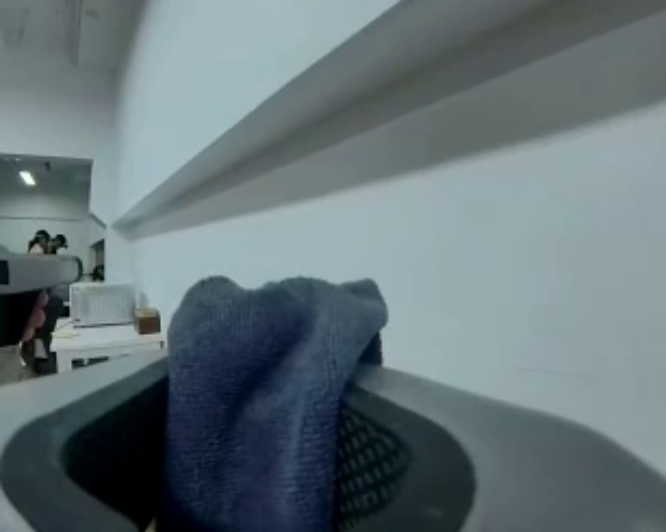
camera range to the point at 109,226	229.8 centimeters
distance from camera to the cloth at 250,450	9.1 centimeters
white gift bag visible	no
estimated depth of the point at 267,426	9.1 centimeters
